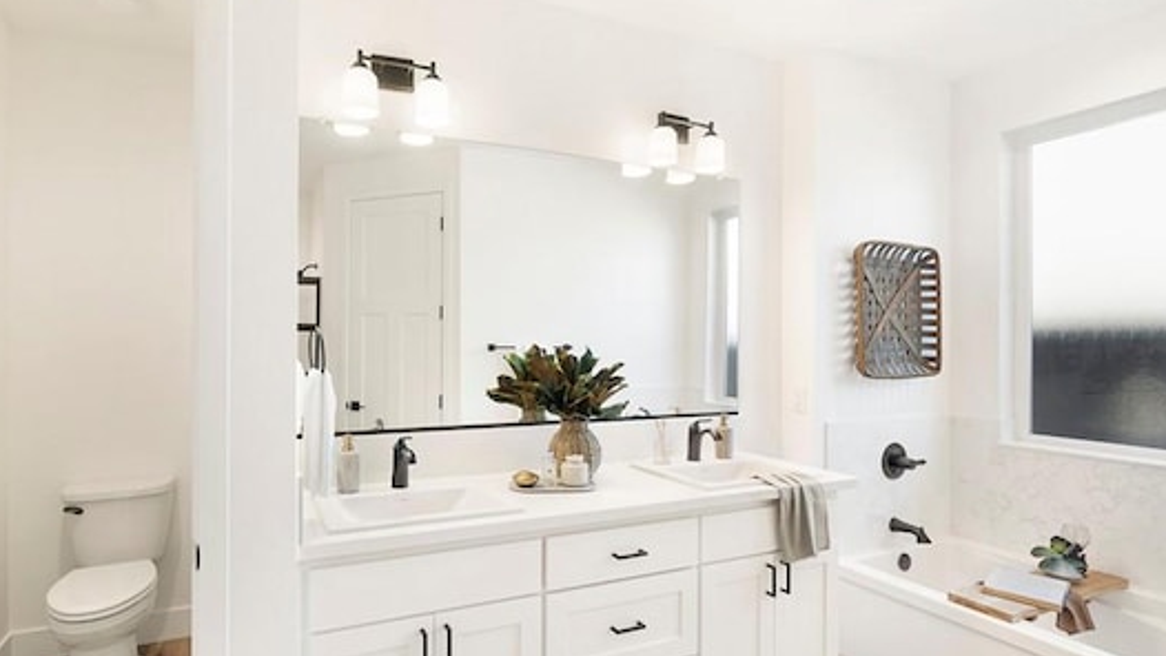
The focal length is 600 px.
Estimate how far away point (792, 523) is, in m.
1.993
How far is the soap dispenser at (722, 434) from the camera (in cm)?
236.9
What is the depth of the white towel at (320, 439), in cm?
171.3
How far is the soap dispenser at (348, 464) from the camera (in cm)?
184.7
